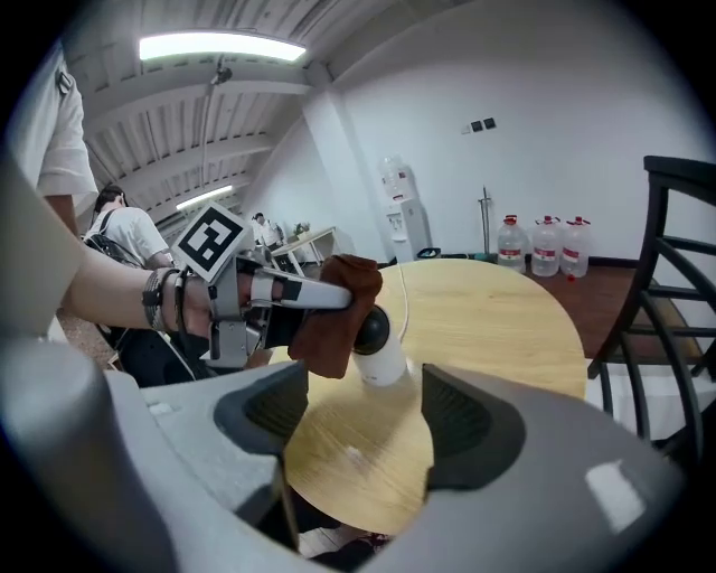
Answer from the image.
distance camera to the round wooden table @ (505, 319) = 214 millimetres
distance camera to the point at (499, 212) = 1219 millimetres
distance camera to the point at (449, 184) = 1387 millimetres
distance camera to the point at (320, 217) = 2852 millimetres
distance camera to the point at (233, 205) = 4773 millimetres
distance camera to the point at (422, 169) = 1463 millimetres
